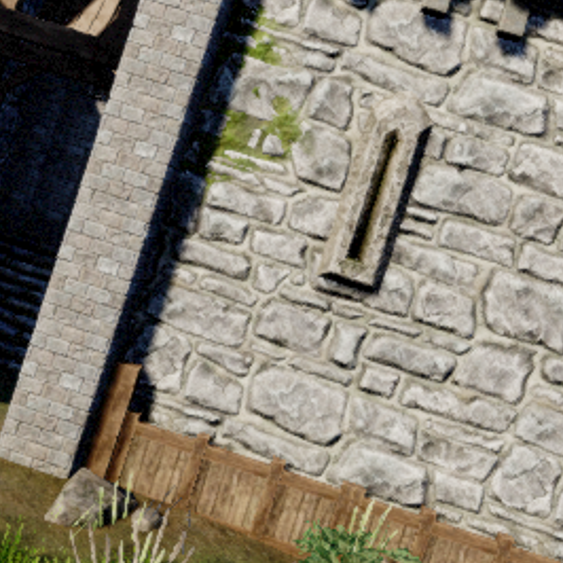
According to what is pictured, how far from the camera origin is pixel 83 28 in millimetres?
13828

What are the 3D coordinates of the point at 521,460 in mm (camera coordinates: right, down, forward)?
(3083, 2265, 8710)

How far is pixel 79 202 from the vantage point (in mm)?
8431

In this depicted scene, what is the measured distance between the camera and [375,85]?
8.56m

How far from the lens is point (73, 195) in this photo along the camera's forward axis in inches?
585

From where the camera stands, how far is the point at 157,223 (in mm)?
8648

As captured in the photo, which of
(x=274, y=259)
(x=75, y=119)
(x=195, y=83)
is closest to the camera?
(x=195, y=83)

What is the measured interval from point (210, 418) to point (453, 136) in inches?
190

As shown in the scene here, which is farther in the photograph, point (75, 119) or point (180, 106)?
point (75, 119)

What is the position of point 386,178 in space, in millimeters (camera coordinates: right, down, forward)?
(1343, -1331, 8536)

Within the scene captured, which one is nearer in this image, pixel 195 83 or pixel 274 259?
pixel 195 83

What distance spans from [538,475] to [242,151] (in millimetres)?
5640

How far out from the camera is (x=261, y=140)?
8.71m

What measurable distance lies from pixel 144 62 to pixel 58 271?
280 centimetres

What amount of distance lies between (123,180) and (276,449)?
393cm

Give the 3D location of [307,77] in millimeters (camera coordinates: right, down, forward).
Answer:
(346, -2667, 8619)

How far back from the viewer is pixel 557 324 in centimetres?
857

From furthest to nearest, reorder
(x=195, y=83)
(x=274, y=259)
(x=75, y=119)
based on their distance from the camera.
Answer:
1. (x=75, y=119)
2. (x=274, y=259)
3. (x=195, y=83)

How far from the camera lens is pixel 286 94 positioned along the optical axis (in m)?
8.65

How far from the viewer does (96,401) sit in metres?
8.65

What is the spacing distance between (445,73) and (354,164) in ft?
5.44

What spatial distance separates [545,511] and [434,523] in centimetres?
145

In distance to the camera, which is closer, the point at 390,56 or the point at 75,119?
the point at 390,56
